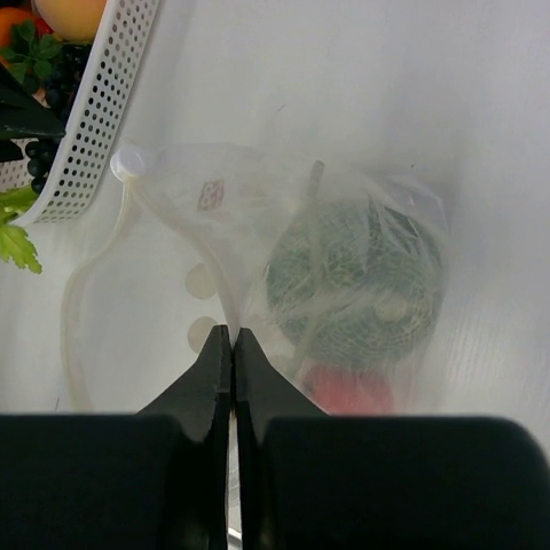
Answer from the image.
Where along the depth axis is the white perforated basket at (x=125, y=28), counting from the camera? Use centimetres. 42.3
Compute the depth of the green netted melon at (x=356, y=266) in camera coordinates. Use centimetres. 37.7
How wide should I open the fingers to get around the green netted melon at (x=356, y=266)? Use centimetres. 14.4
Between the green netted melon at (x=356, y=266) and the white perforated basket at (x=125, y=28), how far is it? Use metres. 0.311
